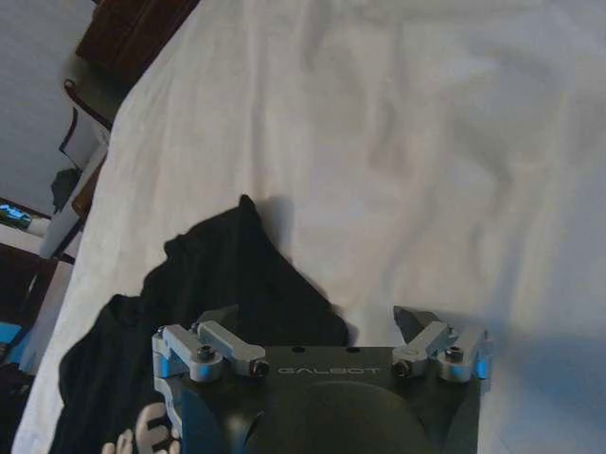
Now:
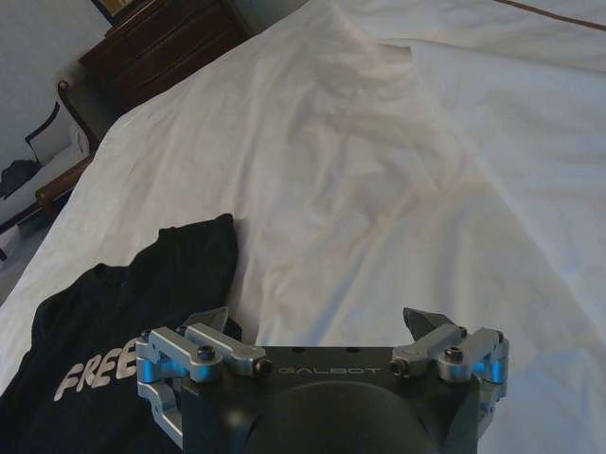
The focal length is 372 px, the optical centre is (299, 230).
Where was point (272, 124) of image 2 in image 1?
[278, 51]
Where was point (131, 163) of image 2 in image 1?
[134, 153]
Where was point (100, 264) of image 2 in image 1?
[116, 295]
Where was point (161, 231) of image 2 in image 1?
[166, 245]
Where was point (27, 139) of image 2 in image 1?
[61, 148]
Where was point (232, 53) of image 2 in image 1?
out of view
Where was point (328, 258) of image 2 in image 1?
[427, 267]
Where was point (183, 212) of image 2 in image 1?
[192, 207]
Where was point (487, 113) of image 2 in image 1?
out of view
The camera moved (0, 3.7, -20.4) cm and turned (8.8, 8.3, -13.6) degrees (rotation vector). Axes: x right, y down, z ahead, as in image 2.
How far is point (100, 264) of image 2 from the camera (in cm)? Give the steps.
Same point in image 1: (116, 295)
Lens distortion: small
Without the rotation = (116, 295) rotated by (-8.8, -8.3, 13.6) degrees = (17, 306)
Disparity in x = 17 − 100 = -83 px
Pixels from centre = 17 − 299 = -282 px
Depth = (focal length × move right − pixels from centre × move ahead) ÷ disparity = (372 × 0 − (-282) × (-20.4)) ÷ (-83) = (0 − 5752.8) ÷ (-83) = -5752.8 ÷ (-83) = 69.3 cm
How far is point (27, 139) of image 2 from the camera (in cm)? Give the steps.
Same point in image 1: (61, 148)
Lens distortion: small
Without the rotation = (61, 148) rotated by (-8.8, -8.3, 13.6) degrees = (10, 137)
Disparity in x = 10 − 27 = -17 px
Pixels from centre = 10 − 299 = -289 px
Depth = (focal length × move right − pixels from centre × move ahead) ÷ disparity = (372 × 0 − (-289) × (-20.4)) ÷ (-17) = (0 − 5895.6) ÷ (-17) = -5895.6 ÷ (-17) = 346.8 cm
